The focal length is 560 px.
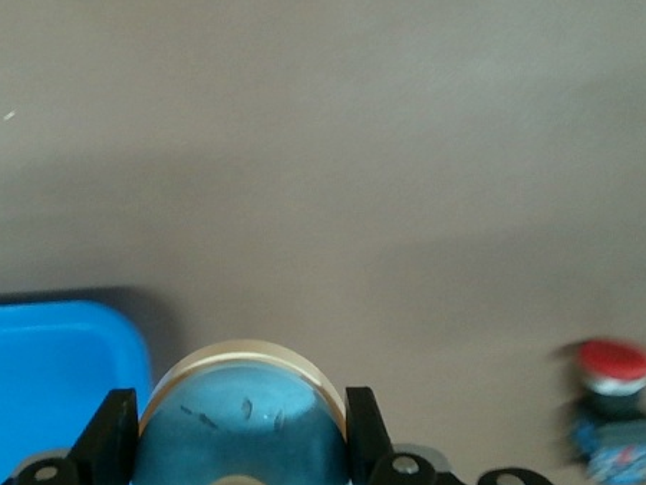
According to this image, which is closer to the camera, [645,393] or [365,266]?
[365,266]

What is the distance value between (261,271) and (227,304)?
1.12 inches

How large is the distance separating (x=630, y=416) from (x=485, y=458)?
0.086m

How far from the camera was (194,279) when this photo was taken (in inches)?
12.64

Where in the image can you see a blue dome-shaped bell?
(241,435)

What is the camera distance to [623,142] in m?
0.332

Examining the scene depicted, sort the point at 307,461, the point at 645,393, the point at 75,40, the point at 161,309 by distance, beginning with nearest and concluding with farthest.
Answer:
the point at 307,461 < the point at 75,40 < the point at 161,309 < the point at 645,393

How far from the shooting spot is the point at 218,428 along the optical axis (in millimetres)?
135

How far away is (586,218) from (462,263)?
77 millimetres

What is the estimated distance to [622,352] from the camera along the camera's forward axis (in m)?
0.340

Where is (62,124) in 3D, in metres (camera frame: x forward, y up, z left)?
(0.296, 0.066, 0.146)

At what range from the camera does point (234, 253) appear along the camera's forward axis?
0.321 m

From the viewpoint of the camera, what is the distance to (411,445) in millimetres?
355

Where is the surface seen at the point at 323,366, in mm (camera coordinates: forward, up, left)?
(340, -74, 0)

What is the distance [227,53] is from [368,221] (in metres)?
0.124

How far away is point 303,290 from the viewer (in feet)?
1.081

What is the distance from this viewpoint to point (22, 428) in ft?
1.062

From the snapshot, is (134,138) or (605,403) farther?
(605,403)
